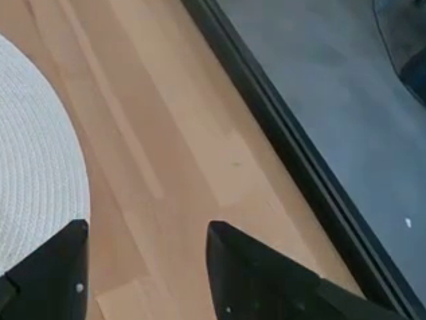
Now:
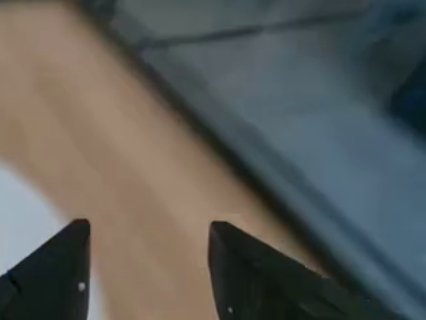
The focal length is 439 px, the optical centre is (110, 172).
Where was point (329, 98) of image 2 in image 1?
[348, 50]
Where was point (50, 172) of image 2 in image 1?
[56, 58]
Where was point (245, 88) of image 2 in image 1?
[265, 22]
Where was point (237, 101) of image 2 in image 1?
[254, 34]
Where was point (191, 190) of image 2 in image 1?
[198, 105]
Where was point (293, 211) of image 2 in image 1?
[296, 147]
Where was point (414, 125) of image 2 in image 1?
[423, 94]
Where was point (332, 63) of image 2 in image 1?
[360, 14]
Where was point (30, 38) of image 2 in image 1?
out of view
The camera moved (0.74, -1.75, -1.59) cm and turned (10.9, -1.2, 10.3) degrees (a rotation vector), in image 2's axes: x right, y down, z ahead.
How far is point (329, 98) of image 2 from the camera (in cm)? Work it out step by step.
Match in image 1: (348, 50)
Lens distortion: small
Without the rotation = (348, 50) rotated by (-10.9, 1.2, -10.3) degrees = (332, 96)
Shift in x = 332 - 329 = 3 px, too small to triangulate
Depth by eye: about 237.3 cm
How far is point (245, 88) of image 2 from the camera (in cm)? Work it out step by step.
Match in image 1: (265, 22)
Lens distortion: small
Without the rotation = (265, 22) rotated by (-10.9, 1.2, -10.3) degrees = (246, 85)
Shift in y = 85 - 88 = -3 px, too small to triangulate
Depth by eye: about 223.4 cm
